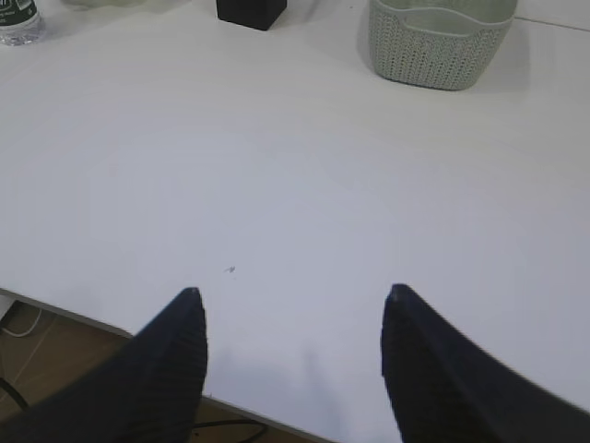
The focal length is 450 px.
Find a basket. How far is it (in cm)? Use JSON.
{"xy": [441, 41], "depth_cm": 47.3}
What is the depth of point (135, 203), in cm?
41.2
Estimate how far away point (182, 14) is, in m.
0.617
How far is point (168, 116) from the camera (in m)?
0.486
